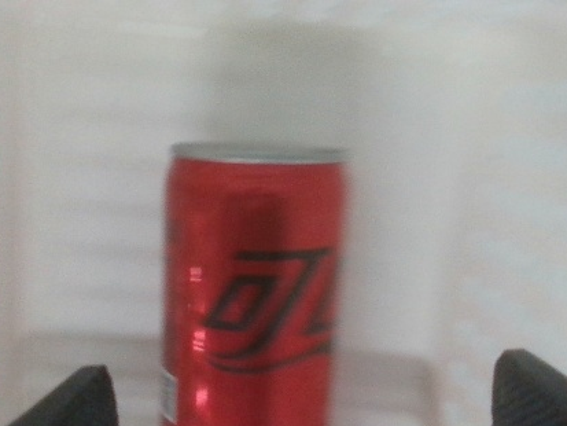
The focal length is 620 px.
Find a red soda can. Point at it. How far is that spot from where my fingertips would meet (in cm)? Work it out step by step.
Where the fingertips would meet: pixel (311, 408), depth ~ 11.9 cm
Red soda can: pixel (251, 330), depth ~ 17.8 cm
Forward = object depth - fingertip depth = 17.8 - 11.9 = 5.9 cm
Right of the fingertips ~ -1.5 cm
Down from the fingertips ~ -0.7 cm
Straight-line distance = sqrt(forward**2 + right**2 + down**2) = sqrt(5.9**2 + (-1.5)**2 + (-0.7)**2) = 6.1 cm
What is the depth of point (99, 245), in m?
0.226
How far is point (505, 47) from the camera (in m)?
0.221
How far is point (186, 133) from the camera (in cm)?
21.7
